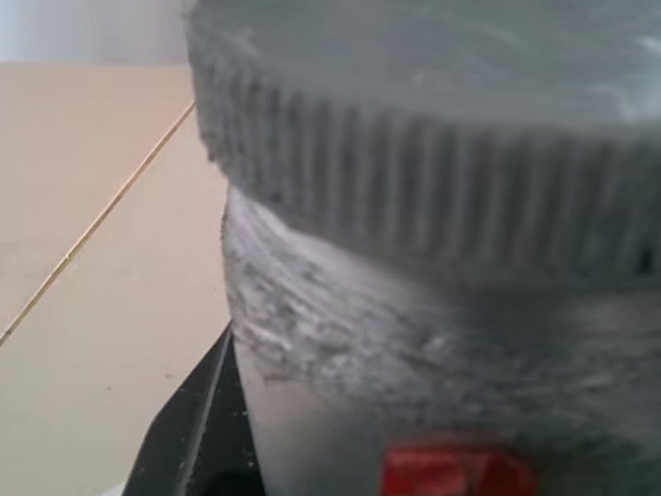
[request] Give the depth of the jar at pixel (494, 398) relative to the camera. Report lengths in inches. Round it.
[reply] The depth is 2 inches.
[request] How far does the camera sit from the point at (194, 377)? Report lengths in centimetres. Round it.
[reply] Roughly 8 centimetres from the viewpoint.
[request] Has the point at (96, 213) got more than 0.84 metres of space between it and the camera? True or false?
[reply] false
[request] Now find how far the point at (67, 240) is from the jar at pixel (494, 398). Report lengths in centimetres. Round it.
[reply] That's roughly 41 centimetres.
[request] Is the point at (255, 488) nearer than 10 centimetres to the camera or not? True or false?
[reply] true
